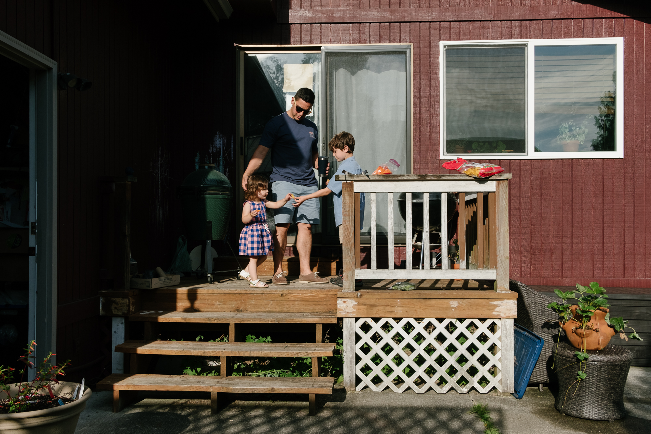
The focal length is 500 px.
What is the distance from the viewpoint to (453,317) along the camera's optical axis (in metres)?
3.63

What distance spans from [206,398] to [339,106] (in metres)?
3.26

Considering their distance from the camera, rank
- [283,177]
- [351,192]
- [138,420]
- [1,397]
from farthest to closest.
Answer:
1. [283,177]
2. [351,192]
3. [138,420]
4. [1,397]

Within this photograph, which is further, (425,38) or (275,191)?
(425,38)

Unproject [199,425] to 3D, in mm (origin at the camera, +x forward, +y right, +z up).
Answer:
(3002, -756, -1252)

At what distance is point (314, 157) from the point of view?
4.54m

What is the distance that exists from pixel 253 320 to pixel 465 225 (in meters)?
2.15

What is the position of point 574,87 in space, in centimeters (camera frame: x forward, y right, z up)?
(516, 258, 134)

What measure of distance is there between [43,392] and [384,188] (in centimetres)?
243

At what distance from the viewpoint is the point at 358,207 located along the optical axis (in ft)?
12.1

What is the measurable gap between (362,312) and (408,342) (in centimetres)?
39

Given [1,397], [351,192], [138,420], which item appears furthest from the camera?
[351,192]

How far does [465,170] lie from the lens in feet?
11.9

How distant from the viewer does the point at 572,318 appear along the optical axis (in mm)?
3338

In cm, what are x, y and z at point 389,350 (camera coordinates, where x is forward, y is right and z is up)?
(416, 53, -111)

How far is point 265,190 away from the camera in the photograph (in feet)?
13.4

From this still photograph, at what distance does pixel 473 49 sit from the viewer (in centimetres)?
527

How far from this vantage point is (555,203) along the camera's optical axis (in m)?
5.13

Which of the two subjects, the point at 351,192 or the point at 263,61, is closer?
the point at 351,192

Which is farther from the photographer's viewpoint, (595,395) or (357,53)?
(357,53)

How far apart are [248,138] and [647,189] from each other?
4.18 m

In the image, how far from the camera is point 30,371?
316 cm

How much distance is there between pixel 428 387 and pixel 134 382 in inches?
79.1
